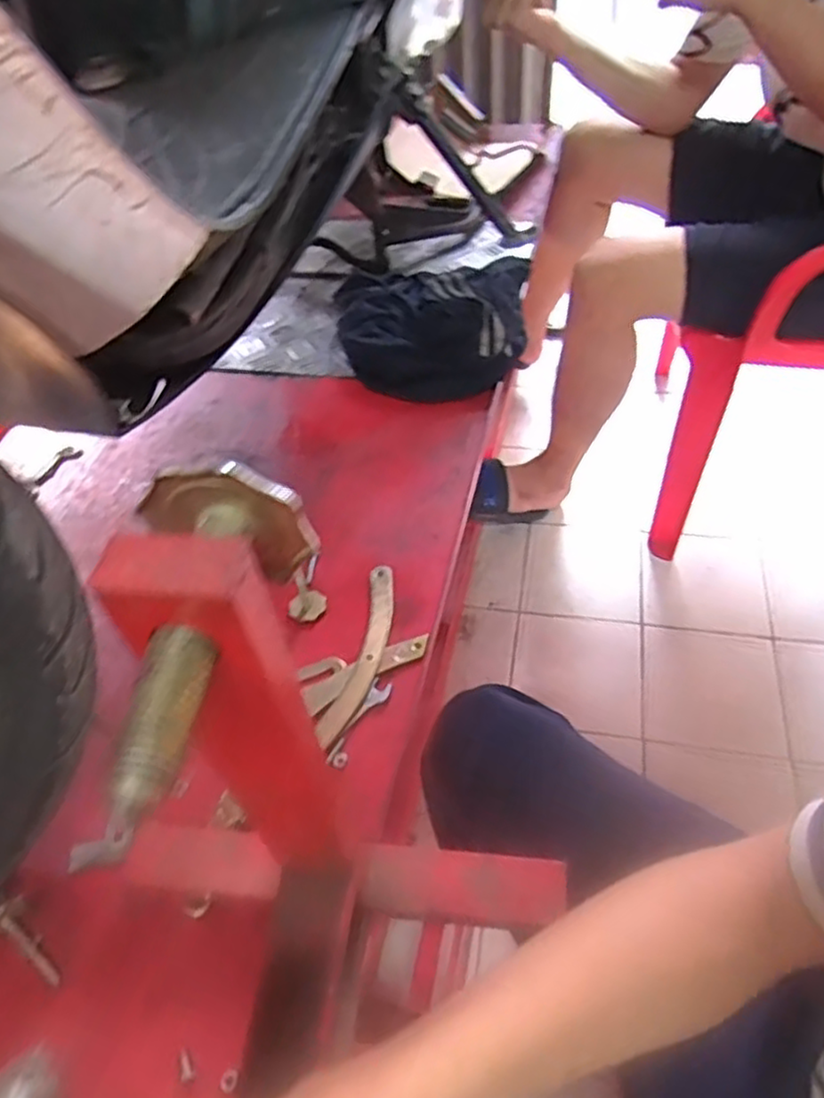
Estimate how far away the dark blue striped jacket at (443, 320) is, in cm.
88.6
